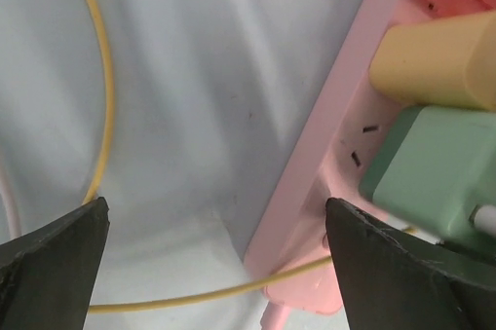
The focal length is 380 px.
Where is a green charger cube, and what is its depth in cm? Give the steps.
Location: (444, 163)
Endpoints: (427, 230), (485, 112)
Span in pixels = √((485 - 427)² + (230 - 112)²) = 131 px
True span ≈ 3.9 cm
Distance from the camera = focal length · true span / span in pixels = 380 · 3.9 / 131 = 11.3 cm
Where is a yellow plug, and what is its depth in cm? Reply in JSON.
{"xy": [458, 61], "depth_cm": 11.3}
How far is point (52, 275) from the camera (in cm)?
10.4
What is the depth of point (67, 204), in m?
0.15
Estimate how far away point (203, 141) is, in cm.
15.9
